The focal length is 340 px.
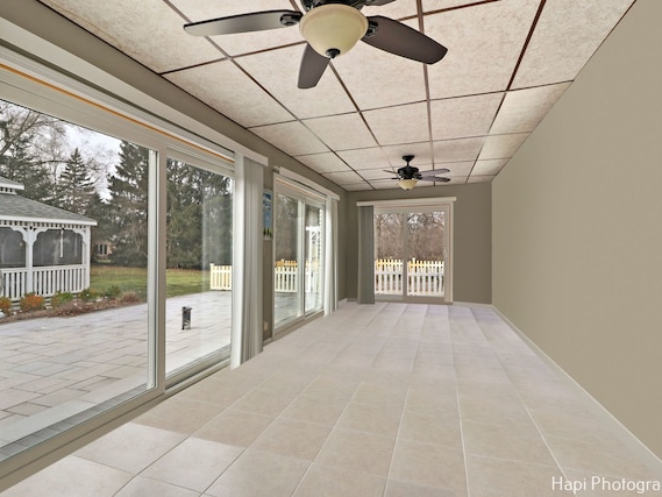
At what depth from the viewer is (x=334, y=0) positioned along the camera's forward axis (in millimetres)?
1480

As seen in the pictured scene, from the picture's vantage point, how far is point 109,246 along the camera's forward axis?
8.10ft

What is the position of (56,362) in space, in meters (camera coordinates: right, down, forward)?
(-2.00, 0.83, 2.41)

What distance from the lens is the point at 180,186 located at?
309cm

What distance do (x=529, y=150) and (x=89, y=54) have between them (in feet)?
14.8

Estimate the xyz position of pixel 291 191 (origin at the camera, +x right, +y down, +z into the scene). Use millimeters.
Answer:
(-614, -877, 5211)

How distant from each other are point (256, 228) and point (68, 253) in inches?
74.2

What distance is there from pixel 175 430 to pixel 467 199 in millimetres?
6751

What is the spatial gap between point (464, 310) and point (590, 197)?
4.58 metres

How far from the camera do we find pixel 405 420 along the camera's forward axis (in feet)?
8.12

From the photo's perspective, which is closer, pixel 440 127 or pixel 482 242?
pixel 440 127

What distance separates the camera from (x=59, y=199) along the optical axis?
2134mm

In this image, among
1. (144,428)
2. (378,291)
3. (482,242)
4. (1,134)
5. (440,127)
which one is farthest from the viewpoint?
(378,291)

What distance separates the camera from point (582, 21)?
6.94ft

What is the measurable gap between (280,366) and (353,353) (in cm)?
93

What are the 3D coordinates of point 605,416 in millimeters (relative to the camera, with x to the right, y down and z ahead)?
(1891, 1156, 2397)

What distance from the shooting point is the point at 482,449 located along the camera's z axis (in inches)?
83.8

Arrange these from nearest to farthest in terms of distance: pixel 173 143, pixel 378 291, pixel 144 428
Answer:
pixel 144 428 < pixel 173 143 < pixel 378 291

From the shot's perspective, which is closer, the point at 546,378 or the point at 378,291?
the point at 546,378

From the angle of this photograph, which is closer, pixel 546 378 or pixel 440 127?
pixel 546 378

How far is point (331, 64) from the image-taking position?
100 inches

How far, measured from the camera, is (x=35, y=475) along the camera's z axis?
181 centimetres

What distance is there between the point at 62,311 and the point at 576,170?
4.07 meters
